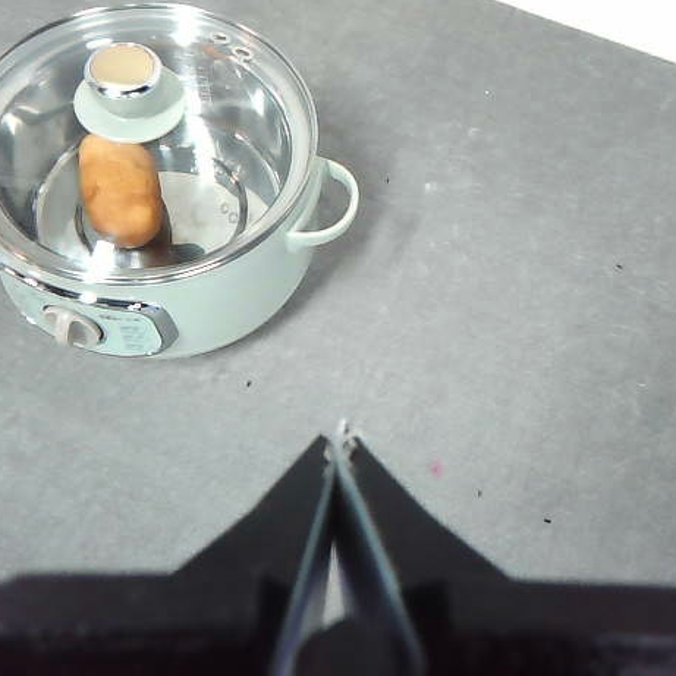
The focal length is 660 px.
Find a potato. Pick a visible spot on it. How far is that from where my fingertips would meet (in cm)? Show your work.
Where the fingertips would meet: at (348, 480), depth ≈ 12.3 cm
Potato: at (120, 191), depth ≈ 45.6 cm
Forward = object depth - fingertip depth = 45.6 - 12.3 = 33.3 cm
Right of the fingertips ≈ -15.4 cm
Down from the fingertips ≈ -12.0 cm
Distance = √(forward² + right² + down²) = √(33.3² + (-15.4)² + (-12.0)²) = 38.6 cm
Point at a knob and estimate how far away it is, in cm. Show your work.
Pixel: (72, 330)
Edge pixels: (46, 322), (102, 333)
Size in pixels = √((102 - 46)² + (333 - 322)²) = 57 px
Physical size ≈ 3.8 cm
Depth = focal length · physical size / size in pixels = 660 · 3.8 / 57 = 44.0 cm
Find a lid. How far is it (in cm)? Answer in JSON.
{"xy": [173, 78], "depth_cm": 43.3}
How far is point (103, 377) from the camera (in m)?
0.52
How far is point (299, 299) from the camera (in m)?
0.56
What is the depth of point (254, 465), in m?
0.50
